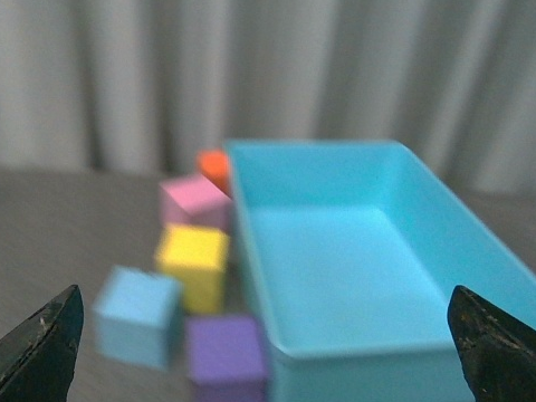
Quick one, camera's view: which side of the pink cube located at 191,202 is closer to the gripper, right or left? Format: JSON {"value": "right"}
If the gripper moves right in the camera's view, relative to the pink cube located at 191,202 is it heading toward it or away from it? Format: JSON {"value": "away from it"}
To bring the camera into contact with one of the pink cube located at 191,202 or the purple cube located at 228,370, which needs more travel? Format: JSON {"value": "the pink cube"}
